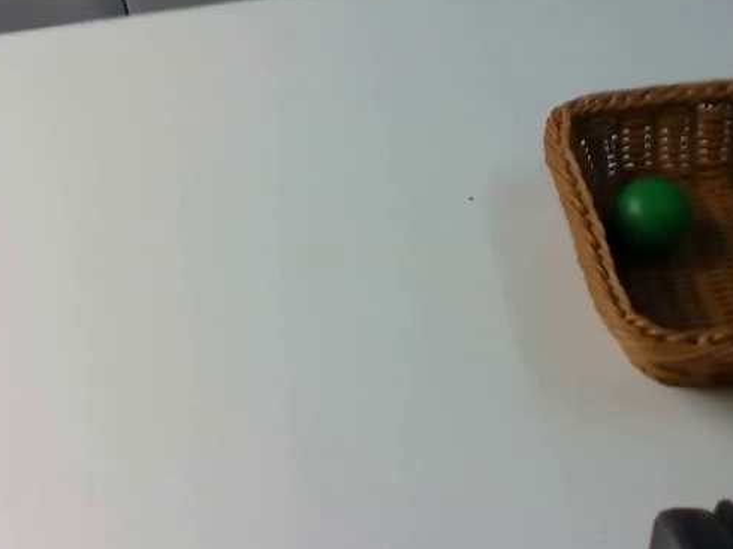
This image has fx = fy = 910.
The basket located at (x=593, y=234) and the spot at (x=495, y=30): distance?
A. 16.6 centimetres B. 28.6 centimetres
B. 28.6 centimetres
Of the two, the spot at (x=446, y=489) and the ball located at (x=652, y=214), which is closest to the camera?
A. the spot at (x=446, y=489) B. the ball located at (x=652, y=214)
A. the spot at (x=446, y=489)
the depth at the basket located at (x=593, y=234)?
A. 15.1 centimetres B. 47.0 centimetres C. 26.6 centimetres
B. 47.0 centimetres
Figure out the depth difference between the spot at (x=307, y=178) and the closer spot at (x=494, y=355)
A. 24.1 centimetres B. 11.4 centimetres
B. 11.4 centimetres
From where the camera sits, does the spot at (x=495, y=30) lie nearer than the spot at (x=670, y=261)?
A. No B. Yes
A. No
